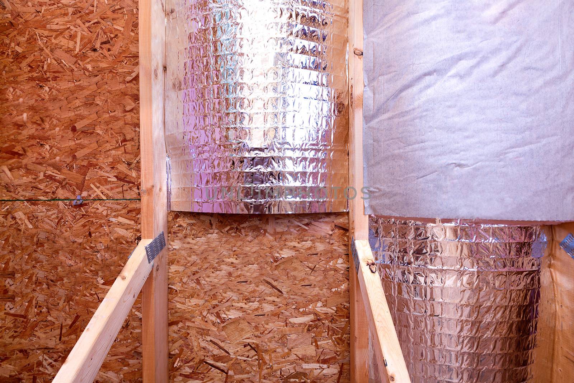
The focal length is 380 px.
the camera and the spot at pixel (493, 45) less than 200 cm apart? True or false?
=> True
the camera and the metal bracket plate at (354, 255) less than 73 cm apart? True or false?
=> False
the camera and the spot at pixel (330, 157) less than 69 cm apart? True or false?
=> False
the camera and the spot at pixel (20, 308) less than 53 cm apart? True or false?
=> False
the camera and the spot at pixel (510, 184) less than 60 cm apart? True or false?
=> False
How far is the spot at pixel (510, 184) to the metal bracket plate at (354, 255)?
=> Somewhere around 416 mm.
